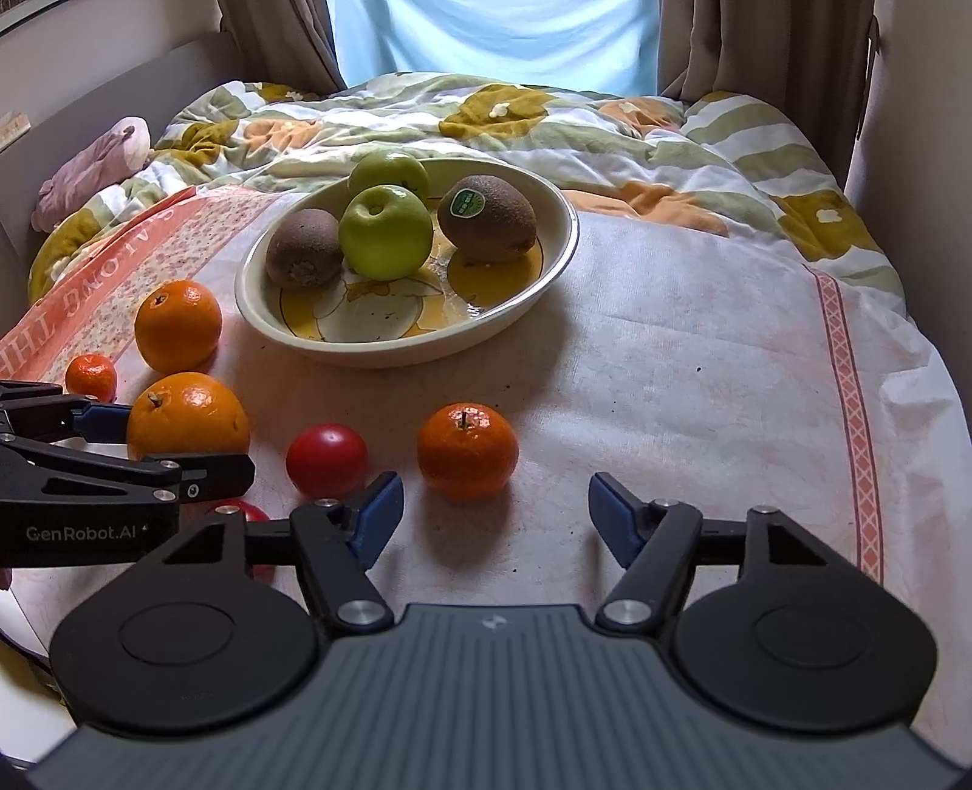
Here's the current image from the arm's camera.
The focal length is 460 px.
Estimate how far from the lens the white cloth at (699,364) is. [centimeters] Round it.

The depth is 21 cm.

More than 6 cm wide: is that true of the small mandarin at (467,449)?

no

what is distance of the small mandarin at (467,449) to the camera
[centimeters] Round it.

Close to 16 cm.

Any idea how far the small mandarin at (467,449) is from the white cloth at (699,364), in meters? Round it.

The distance is about 0.13 m.

